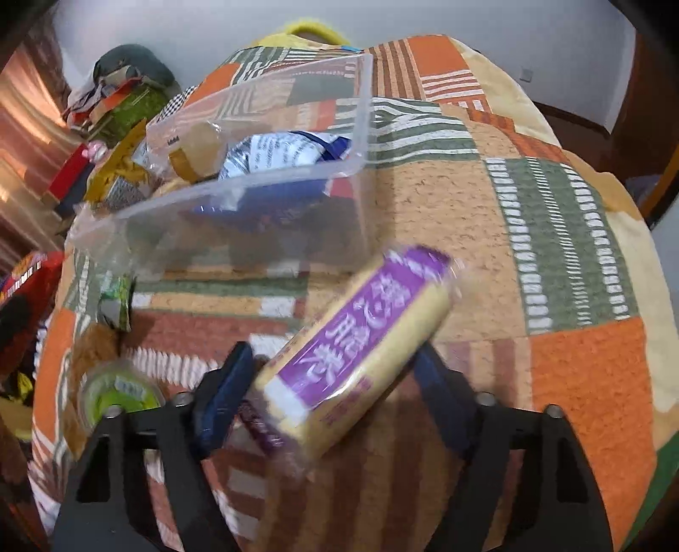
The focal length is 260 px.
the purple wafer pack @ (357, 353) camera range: 4 inches
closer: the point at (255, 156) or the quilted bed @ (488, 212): The point at (255, 156)
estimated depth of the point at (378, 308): 4 inches
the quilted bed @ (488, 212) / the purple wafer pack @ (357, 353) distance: 5 inches
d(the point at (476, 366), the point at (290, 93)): 9 inches
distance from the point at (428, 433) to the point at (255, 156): 6 inches
